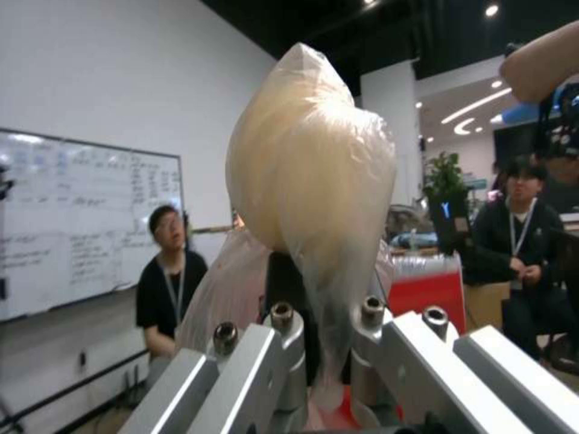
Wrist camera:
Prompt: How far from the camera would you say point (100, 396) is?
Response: Approx. 2.393 m

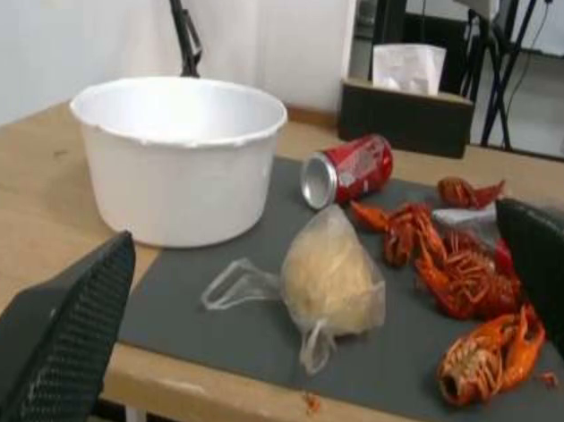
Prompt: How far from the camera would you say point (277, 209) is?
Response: Approx. 0.534 m

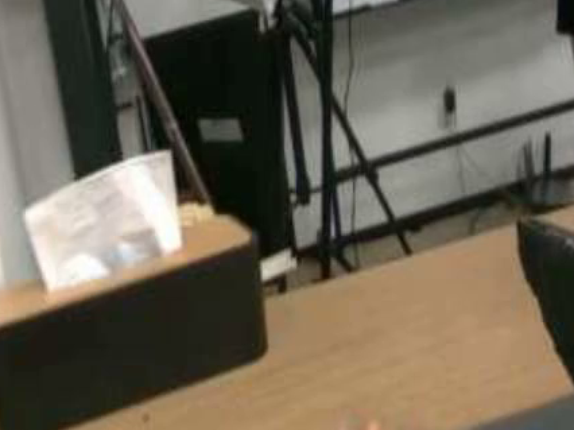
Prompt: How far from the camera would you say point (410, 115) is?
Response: Approx. 2.847 m

